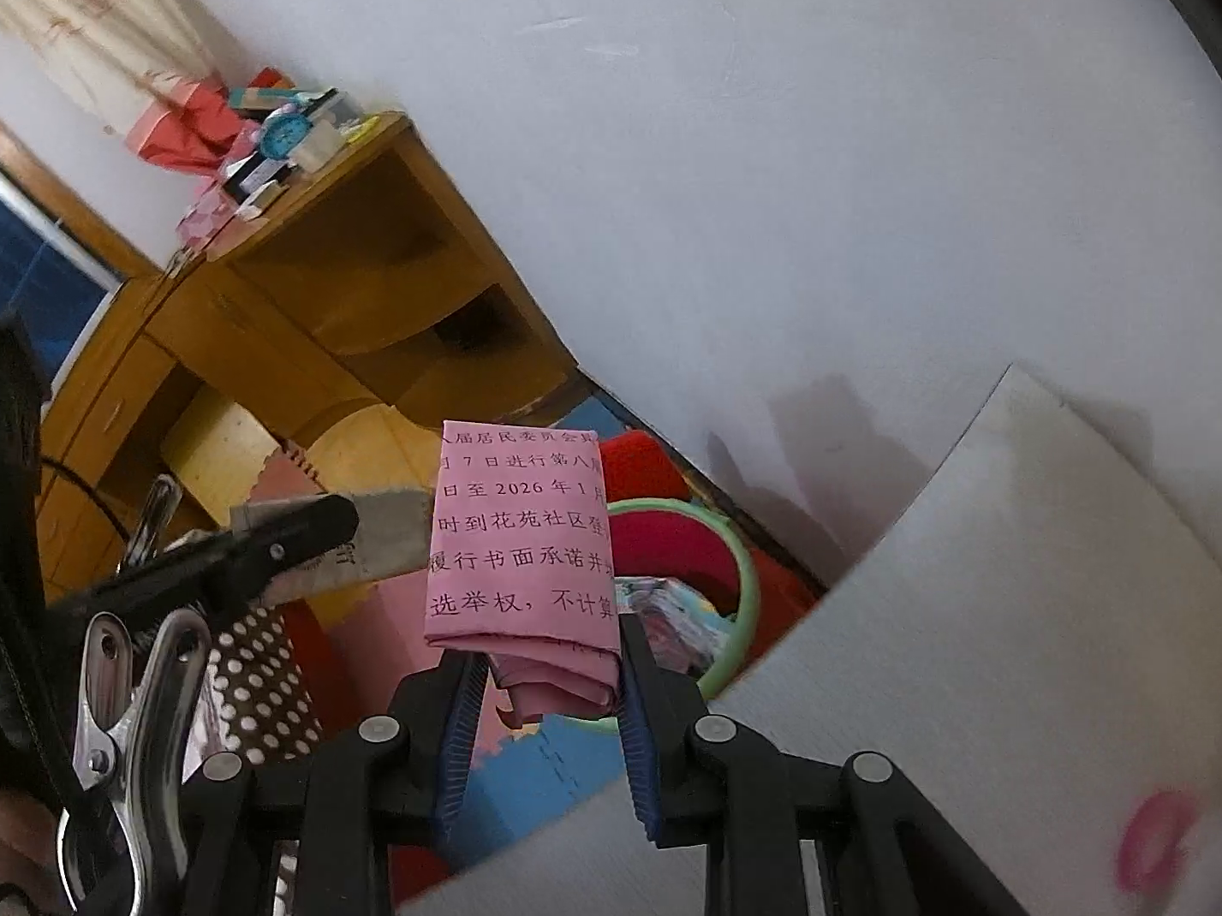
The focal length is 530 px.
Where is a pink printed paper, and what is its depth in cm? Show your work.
Location: (519, 570)
Edge pixels: (429, 569), (612, 580)
Span in pixels = √((612 - 429)² + (580 - 569)²) = 183 px
Real span ≈ 3.9 cm
Distance = focal length · real span / span in pixels = 530 · 3.9 / 183 = 11.3 cm
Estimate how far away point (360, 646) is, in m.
1.25
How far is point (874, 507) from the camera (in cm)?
42.0
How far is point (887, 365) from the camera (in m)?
0.27
